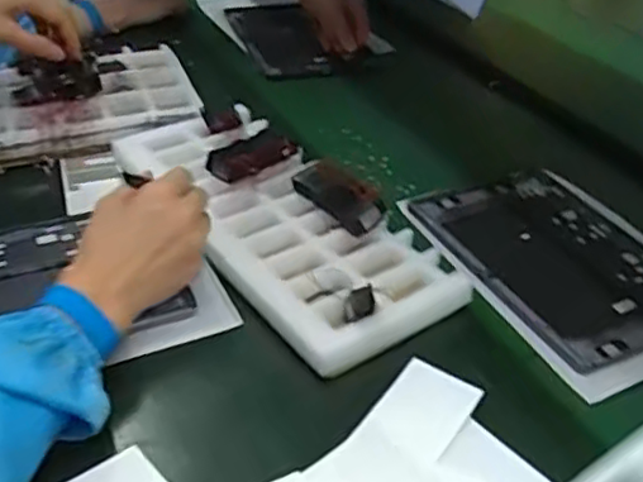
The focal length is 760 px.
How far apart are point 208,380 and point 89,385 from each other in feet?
0.349

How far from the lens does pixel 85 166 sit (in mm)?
776

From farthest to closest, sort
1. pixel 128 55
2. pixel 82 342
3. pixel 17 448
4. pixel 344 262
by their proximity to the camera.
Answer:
pixel 128 55, pixel 344 262, pixel 82 342, pixel 17 448

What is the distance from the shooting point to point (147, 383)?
22.39 inches

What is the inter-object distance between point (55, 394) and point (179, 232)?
14.5 cm

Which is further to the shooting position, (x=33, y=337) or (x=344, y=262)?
(x=344, y=262)

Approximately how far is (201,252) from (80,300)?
0.107 m

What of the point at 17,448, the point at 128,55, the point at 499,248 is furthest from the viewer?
the point at 128,55

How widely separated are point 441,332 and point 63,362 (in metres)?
0.282

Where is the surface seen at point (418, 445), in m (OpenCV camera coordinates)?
(0.064, 0.135, 0.503)

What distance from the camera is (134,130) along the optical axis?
0.797m

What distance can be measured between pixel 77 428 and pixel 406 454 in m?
0.214

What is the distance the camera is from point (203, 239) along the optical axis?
0.590 m

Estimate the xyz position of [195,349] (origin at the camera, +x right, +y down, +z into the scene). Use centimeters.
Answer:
(-9.5, 8.3, 58.3)

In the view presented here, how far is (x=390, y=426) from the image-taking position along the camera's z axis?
1.683ft

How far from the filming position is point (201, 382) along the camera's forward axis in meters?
0.574

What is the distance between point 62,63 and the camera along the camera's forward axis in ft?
2.668

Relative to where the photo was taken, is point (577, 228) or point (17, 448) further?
point (577, 228)

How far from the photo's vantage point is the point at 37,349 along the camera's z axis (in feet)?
1.573

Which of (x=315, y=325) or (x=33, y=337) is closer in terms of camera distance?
(x=33, y=337)

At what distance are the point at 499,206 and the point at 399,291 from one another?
20.6cm

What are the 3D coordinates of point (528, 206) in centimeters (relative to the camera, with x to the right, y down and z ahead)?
(20.7, -3.4, 75.9)

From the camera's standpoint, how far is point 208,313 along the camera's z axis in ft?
1.946
